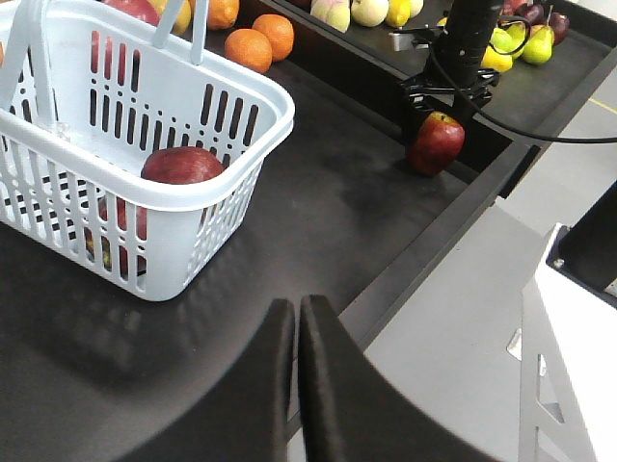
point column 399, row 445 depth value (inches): 2.4
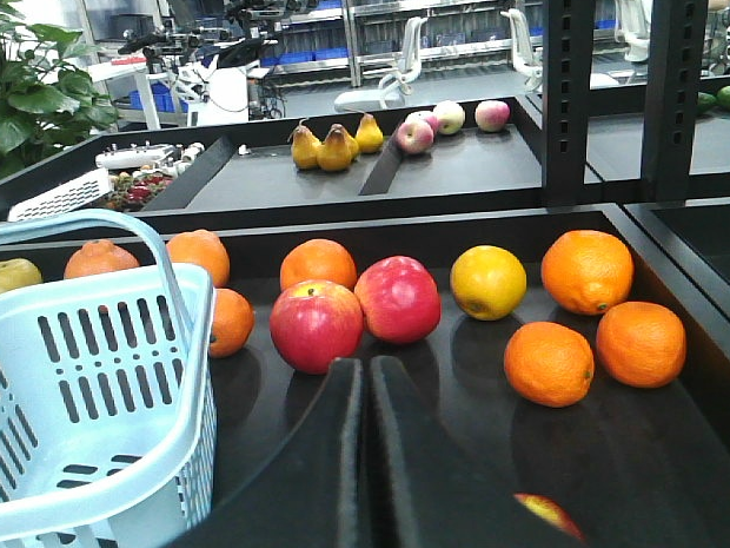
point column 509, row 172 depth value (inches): 45.3
